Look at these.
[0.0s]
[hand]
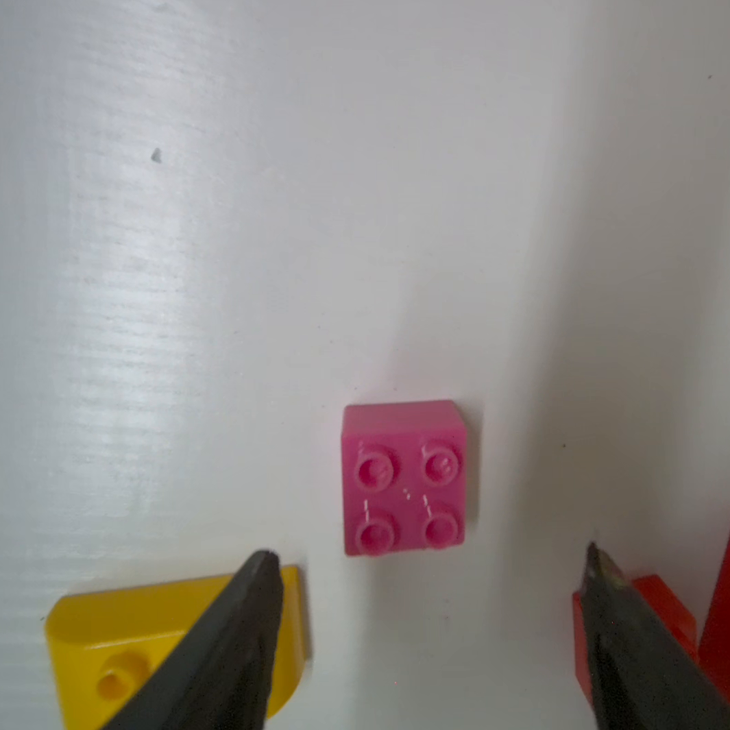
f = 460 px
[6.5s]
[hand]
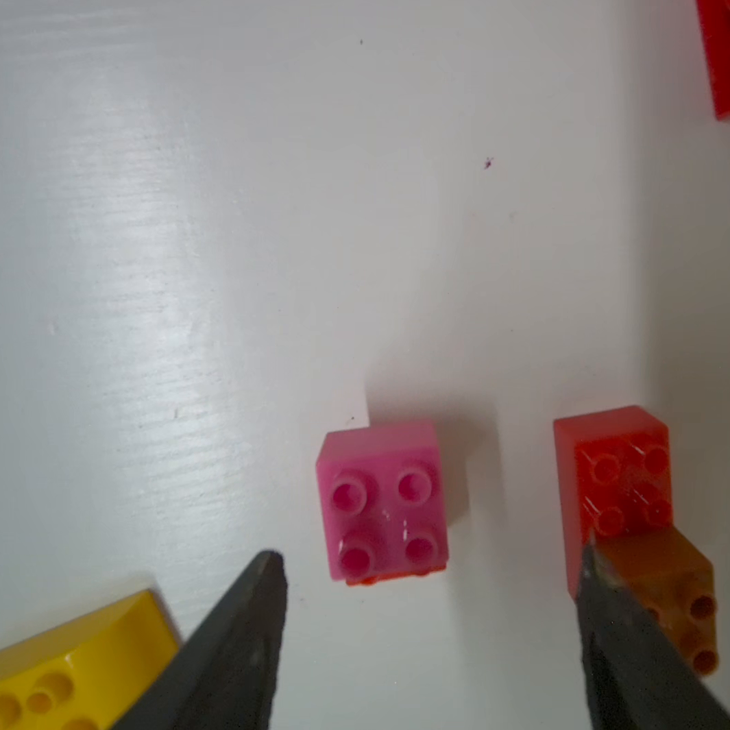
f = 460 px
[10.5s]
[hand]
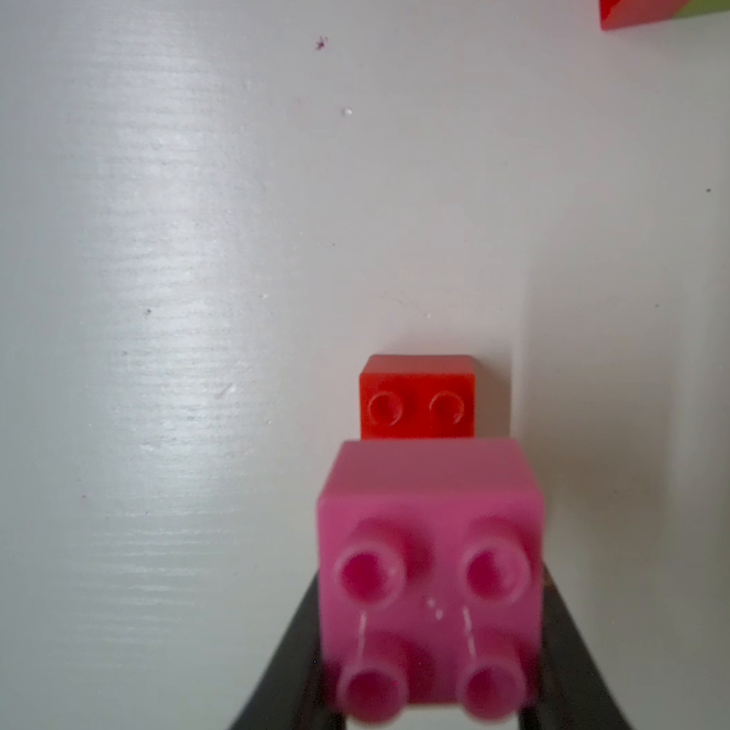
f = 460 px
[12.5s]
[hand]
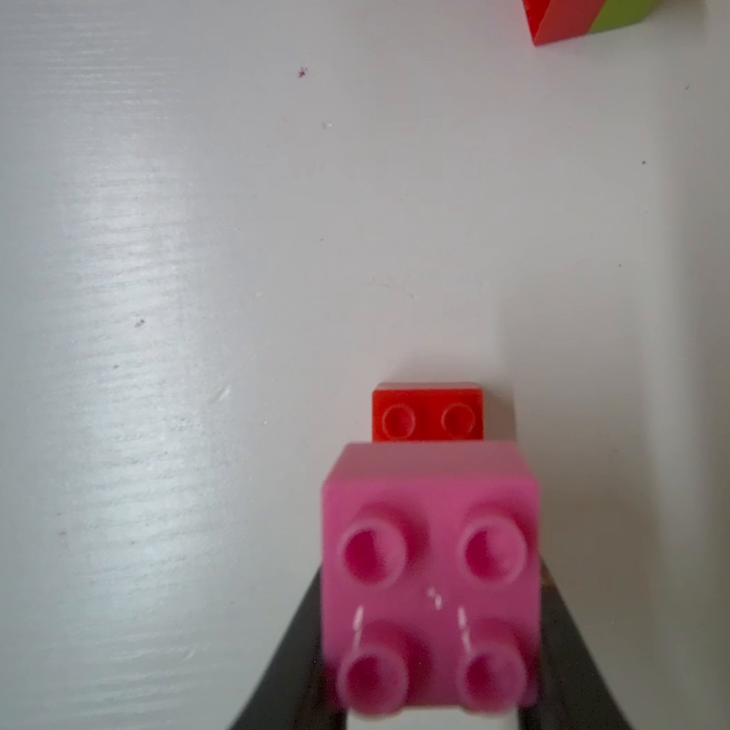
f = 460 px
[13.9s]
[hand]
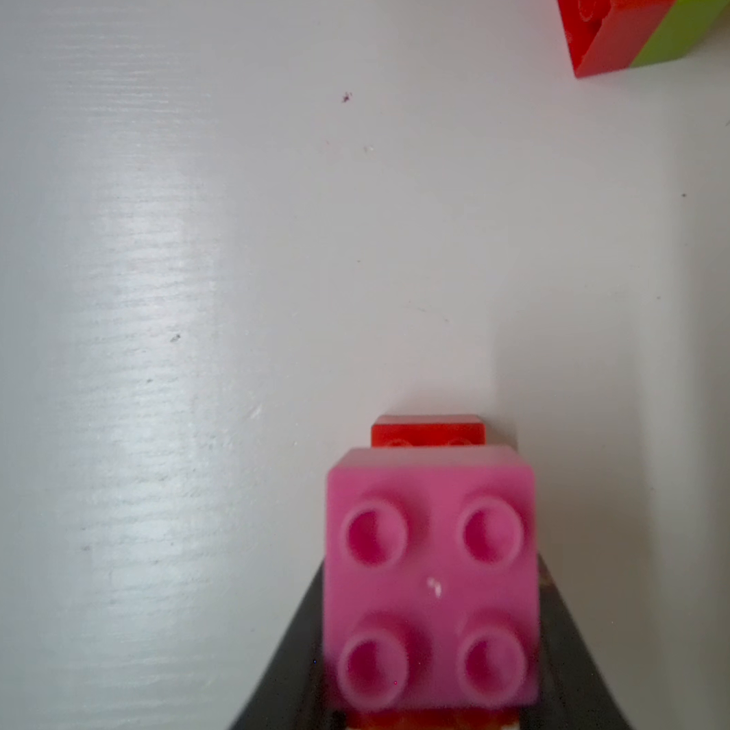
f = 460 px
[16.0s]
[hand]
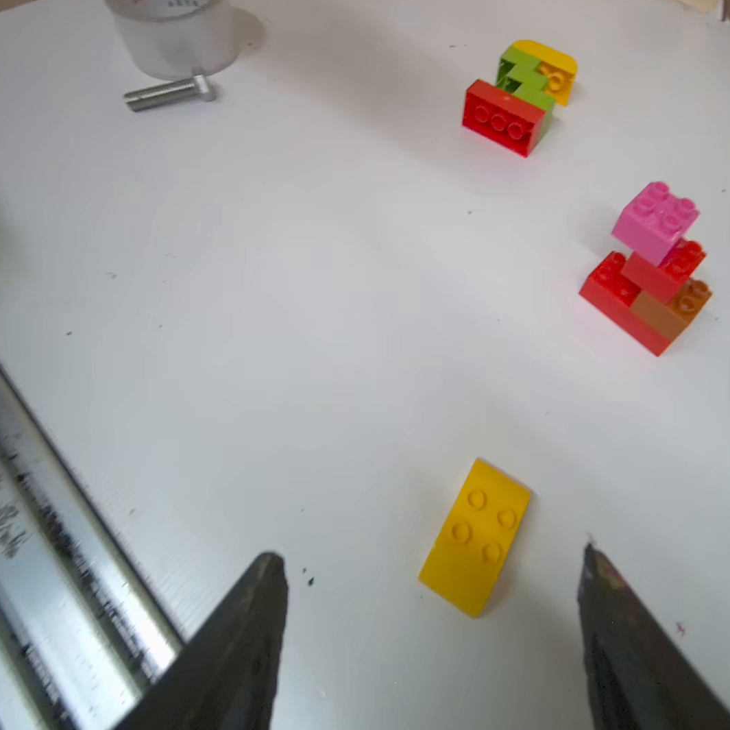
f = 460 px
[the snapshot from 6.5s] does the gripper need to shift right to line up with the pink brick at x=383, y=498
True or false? False
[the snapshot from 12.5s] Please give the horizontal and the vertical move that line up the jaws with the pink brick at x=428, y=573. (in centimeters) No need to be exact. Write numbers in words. Zero centimetres right; two centimetres up
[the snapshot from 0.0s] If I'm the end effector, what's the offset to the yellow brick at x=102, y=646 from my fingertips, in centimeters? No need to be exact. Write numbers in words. Eight centimetres left; three centimetres down; zero centimetres forward
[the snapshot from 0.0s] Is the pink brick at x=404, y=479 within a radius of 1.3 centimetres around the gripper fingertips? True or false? False
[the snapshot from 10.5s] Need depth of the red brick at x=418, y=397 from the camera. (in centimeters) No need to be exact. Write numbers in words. Twelve centimetres
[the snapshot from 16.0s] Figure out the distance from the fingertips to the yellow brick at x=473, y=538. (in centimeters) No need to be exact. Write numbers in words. Fourteen centimetres
